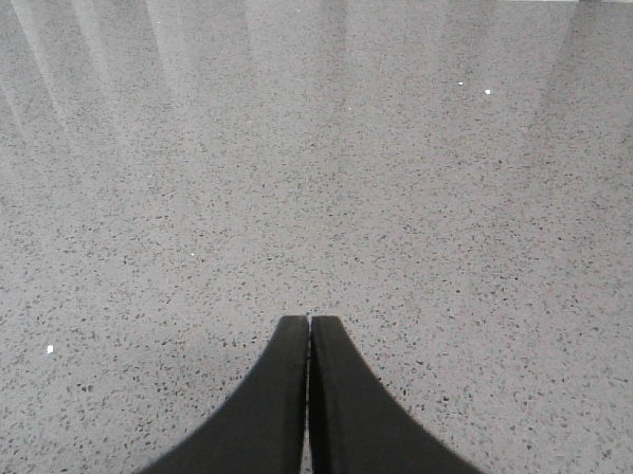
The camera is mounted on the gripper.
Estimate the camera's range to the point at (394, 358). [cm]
30.0
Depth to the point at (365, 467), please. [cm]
6.2
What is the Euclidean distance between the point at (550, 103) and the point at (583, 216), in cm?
15.0
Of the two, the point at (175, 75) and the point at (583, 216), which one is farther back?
point at (175, 75)
